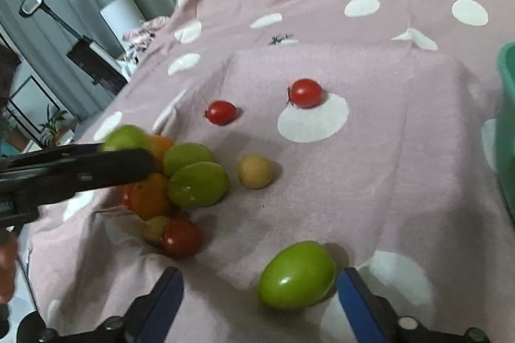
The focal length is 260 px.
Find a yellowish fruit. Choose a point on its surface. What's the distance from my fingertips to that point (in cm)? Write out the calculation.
Where the fingertips would meet: pixel (266, 275), depth ≈ 12.9 cm
Yellowish fruit: pixel (254, 170), depth ≈ 18.9 cm
Forward = object depth - fingertip depth = 18.9 - 12.9 = 6.0 cm
Right of the fingertips ≈ -0.8 cm
Down from the fingertips ≈ -6.2 cm
Total distance = sqrt(forward^2 + right^2 + down^2) = sqrt(6.0^2 + (-0.8)^2 + (-6.2)^2) = 8.7 cm
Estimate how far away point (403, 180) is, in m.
0.14
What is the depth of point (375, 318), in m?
0.07
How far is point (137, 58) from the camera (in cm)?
60.9
